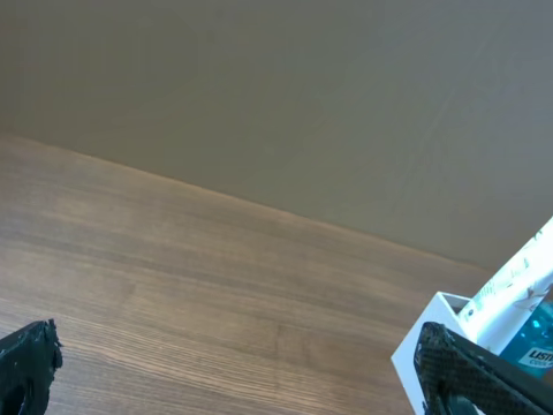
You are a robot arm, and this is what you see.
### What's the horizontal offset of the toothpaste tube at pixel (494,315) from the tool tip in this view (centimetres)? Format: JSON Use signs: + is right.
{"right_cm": 22.2}

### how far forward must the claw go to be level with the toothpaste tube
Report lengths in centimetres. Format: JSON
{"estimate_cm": 17.6}

